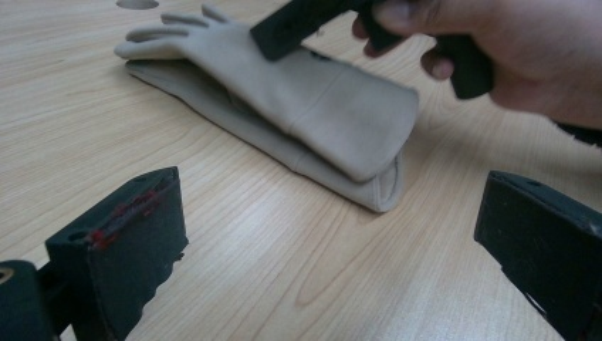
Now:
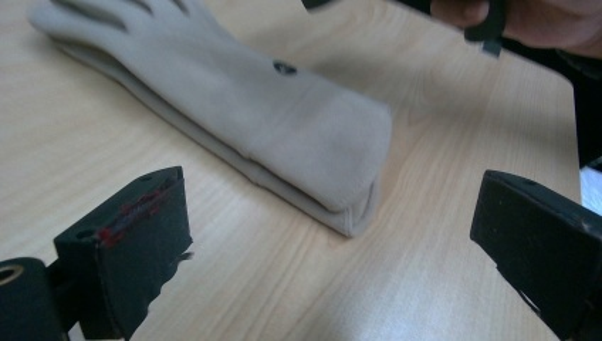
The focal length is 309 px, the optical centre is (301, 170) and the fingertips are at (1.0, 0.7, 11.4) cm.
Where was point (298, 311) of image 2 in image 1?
[333, 272]
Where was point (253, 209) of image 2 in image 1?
[291, 193]
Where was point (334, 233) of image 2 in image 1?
[364, 211]
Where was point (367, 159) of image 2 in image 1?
[391, 135]
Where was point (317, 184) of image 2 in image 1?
[347, 155]
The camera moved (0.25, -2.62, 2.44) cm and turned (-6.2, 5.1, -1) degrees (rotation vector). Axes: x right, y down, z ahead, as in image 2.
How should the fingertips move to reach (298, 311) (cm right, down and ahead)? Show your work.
Same point in image 1: (333, 272)
Lens distortion: small
With the camera's turn undone = (333, 272) rotated by (6.2, -5.1, 1) degrees = (303, 236)
Disparity in y = 236 - 311 = -75 px
Pixels from centre = 236 - 170 = 66 px
Depth = (focal length * move down - pixels from centre * move ahead) / disparity = (309 * (-2.62) - 66 * 2.44) / (-75) = (-809.58 - 161.04) / (-75) = -970.62 / (-75) = 12.9 cm
Right of the camera = (x - centre x) * depth / focal length = (298 - 301) * 12.9 / 309 = -0.1 cm
Down from the camera = (y - centre y) * depth / focal length = (311 - 170) * 12.9 / 309 = 5.9 cm
From the fingertips = (right, down, depth) - fingertips = (-0.1, 5.9, 12.9) - (1.0, 0.7, 11.4) = (-1.1, 5.2, 1.5) cm
Between the fingers? no
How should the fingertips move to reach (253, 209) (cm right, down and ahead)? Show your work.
Same point in image 1: (291, 193)
Lens distortion: small
With the camera's turn undone = (291, 193) rotated by (6.2, -5.1, 1) degrees = (263, 159)
Disparity in y = 159 - 209 = -50 px
Pixels from centre = 159 - 170 = -11 px
Depth = (focal length * move down - pixels from centre * move ahead) / disparity = (309 * (-2.62) - (-11) * 2.44) / (-50) = (-809.58 - (-26.84)) / (-50) = -782.74 / (-50) = 15.7 cm
Right of the camera = (x - centre x) * depth / focal length = (253 - 301) * 15.7 / 309 = -2.4 cm
Down from the camera = (y - centre y) * depth / focal length = (209 - 170) * 15.7 / 309 = 2.0 cm
From the fingertips = (right, down, depth) - fingertips = (-2.4, 2.0, 15.7) - (1.0, 0.7, 11.4) = (-3.4, 1.3, 4.3) cm
Between the fingers? no
